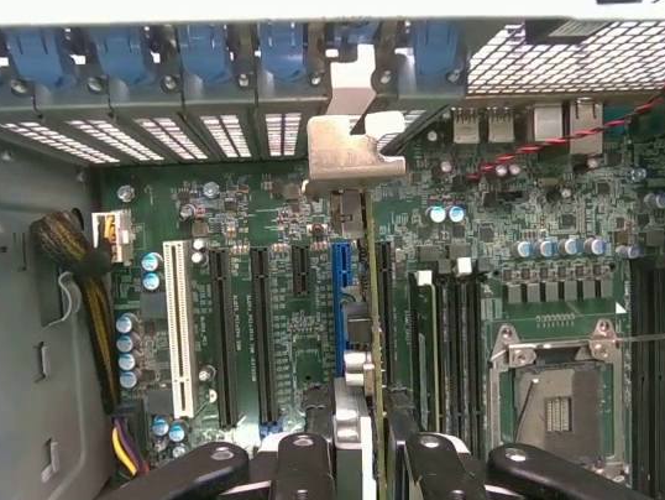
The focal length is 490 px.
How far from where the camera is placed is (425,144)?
0.823ft

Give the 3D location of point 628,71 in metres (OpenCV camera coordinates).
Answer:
(0.118, -0.071, 0.195)

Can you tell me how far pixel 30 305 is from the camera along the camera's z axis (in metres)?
0.177

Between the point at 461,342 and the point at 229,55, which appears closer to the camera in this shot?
the point at 229,55

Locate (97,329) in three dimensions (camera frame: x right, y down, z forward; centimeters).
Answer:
(-11.1, 3.7, 22.5)

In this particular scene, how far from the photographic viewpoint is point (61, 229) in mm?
173

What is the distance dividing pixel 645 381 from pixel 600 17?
232 mm

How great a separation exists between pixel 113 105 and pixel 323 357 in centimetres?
16.0

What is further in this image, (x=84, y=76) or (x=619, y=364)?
(x=619, y=364)

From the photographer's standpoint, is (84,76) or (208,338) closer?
(84,76)

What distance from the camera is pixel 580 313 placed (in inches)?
10.40

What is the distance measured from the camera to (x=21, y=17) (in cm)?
9.3

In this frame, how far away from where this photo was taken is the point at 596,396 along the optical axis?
0.266 metres

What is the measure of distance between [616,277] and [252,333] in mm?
199

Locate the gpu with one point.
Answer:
[359, 265]

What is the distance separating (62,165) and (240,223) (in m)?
0.083

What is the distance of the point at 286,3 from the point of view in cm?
9.7

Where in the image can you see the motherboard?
(303, 265)

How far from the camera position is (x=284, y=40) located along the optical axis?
124 millimetres
